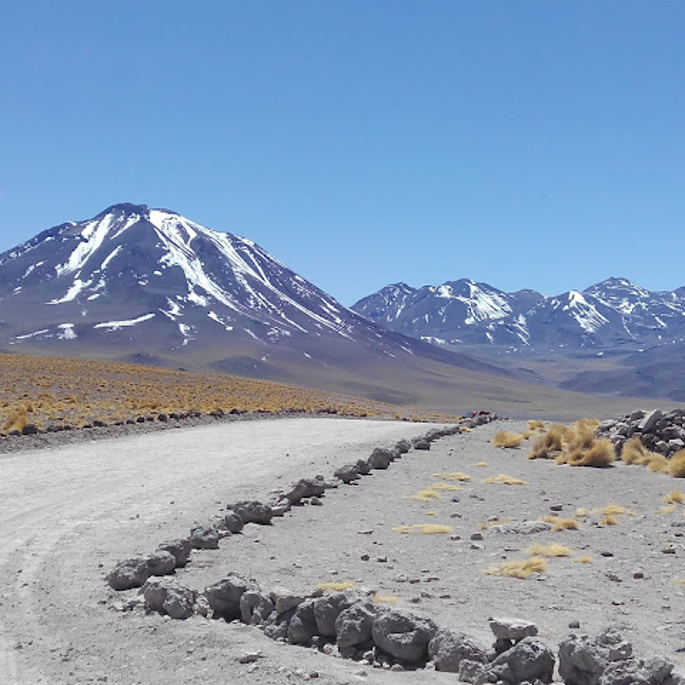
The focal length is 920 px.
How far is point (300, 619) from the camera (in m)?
7.766
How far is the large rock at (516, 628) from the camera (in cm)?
696.9
